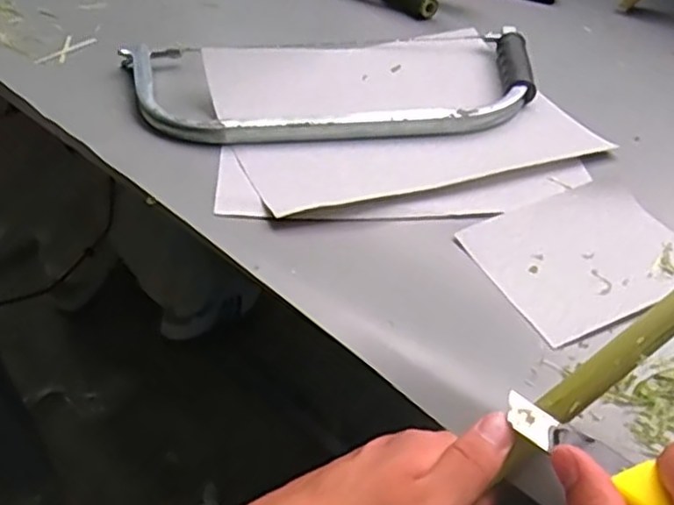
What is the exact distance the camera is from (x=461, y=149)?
1.813ft

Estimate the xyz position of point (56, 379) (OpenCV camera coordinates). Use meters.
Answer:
(-0.581, 0.263, 1.448)

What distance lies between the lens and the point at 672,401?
0.37 meters

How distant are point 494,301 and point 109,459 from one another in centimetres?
108.4

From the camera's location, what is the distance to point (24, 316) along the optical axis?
1.46 m

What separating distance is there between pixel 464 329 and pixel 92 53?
48.6 centimetres

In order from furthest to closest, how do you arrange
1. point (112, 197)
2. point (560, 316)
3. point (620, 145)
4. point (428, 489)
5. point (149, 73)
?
point (112, 197) → point (149, 73) → point (620, 145) → point (560, 316) → point (428, 489)

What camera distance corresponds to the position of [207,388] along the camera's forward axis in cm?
134.6

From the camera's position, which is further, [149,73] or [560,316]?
[149,73]

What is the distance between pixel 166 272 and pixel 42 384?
16.80 inches

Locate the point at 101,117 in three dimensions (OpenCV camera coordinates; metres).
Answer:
(-0.193, -0.110, 0.573)

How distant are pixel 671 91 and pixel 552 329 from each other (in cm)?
33.2

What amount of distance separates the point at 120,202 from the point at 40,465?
48.3cm

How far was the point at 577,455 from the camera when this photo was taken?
0.976ft

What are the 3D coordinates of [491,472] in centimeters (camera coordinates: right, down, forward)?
(6.8, 9.7, 31.0)

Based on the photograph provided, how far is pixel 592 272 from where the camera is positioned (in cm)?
44.5

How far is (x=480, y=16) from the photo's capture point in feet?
2.42

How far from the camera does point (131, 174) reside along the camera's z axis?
50.9 centimetres

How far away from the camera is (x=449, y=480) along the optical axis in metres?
0.30

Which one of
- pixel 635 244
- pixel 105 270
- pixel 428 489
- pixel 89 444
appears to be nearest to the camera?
pixel 428 489

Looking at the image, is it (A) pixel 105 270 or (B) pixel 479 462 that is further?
(A) pixel 105 270

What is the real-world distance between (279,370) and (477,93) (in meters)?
0.81

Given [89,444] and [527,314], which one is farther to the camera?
[89,444]
